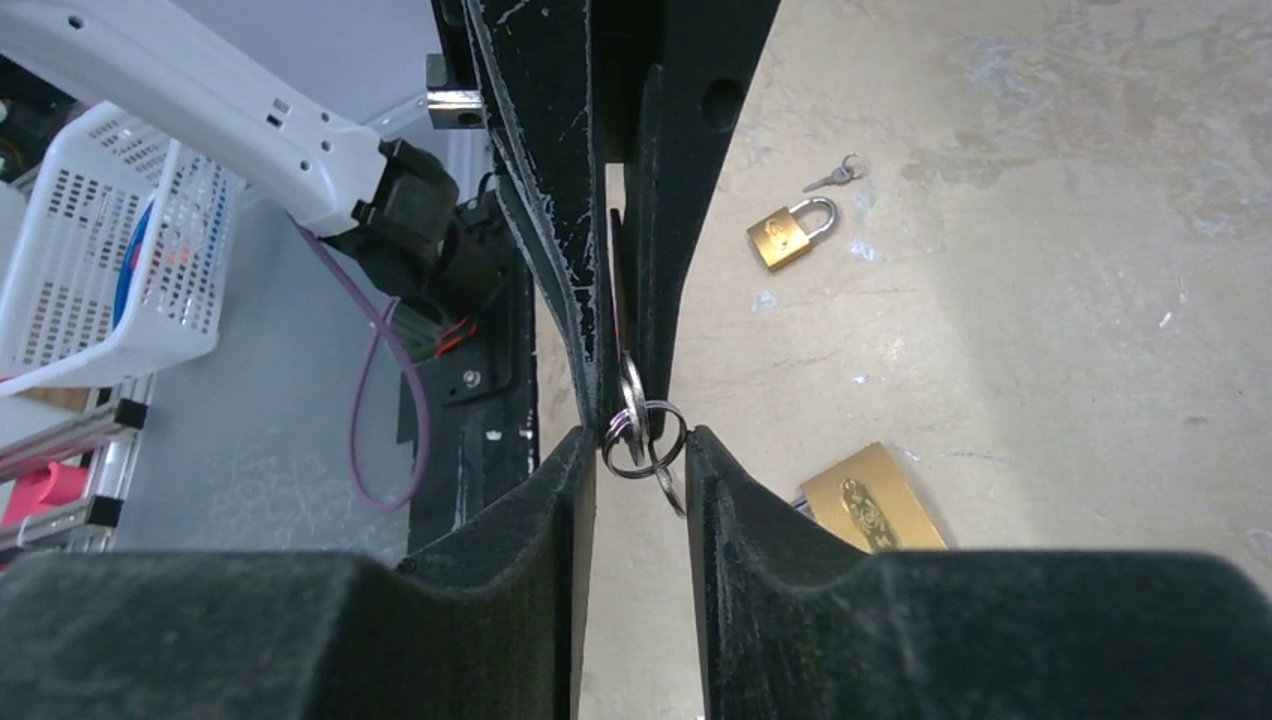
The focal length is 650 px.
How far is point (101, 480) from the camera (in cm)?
68.6
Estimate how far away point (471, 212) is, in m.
0.576
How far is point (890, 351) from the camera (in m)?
0.381
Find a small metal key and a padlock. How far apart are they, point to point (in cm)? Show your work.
Small metal key: at (849, 171), depth ≈ 43.7 cm
Padlock: at (779, 239), depth ≈ 43.2 cm
Offset across the image ≈ 6.7 cm
Depth offset = 43.7 - 43.2 = 0.5 cm
Straight-line distance = sqrt(offset across the image^2 + depth offset^2) = sqrt(6.7^2 + 0.5^2) = 6.7 cm
